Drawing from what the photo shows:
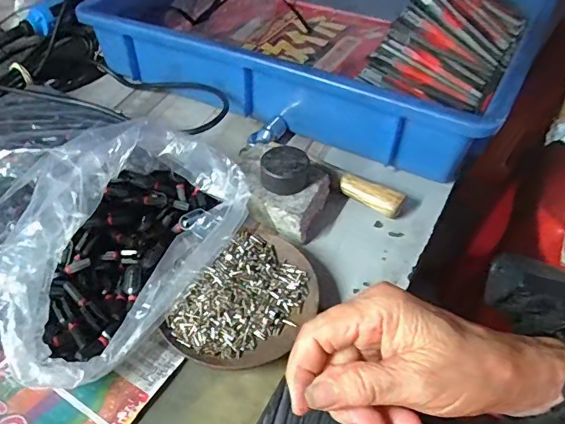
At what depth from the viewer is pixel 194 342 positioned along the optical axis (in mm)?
296

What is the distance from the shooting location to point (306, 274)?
33.8 centimetres

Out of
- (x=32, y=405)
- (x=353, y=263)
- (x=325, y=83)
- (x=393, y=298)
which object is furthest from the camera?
(x=325, y=83)

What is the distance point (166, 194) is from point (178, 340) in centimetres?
13.0

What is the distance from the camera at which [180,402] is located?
282mm

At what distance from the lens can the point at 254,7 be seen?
659 millimetres

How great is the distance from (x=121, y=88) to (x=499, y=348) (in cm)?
46.7

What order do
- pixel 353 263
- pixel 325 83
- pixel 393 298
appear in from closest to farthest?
1. pixel 393 298
2. pixel 353 263
3. pixel 325 83

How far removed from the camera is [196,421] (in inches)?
10.85

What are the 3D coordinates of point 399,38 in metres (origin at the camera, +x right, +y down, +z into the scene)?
(0.106, -0.162, 0.468)

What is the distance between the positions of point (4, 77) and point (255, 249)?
14.37 inches

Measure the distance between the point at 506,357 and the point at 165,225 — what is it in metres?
0.240

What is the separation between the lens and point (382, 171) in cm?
44.4

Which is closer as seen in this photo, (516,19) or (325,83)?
(325,83)

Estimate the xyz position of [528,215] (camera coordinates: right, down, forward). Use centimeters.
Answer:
(44.5, 1.1, 93.0)

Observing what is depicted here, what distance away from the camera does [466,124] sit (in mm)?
365

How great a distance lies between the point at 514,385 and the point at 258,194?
216mm

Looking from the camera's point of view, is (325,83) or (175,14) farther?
(175,14)

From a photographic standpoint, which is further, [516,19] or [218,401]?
[516,19]

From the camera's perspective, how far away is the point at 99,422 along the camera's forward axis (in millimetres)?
267

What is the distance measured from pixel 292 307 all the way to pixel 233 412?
0.081 metres

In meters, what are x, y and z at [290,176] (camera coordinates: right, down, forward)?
(0.004, -0.027, 0.366)

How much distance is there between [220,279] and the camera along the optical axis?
32.3 cm
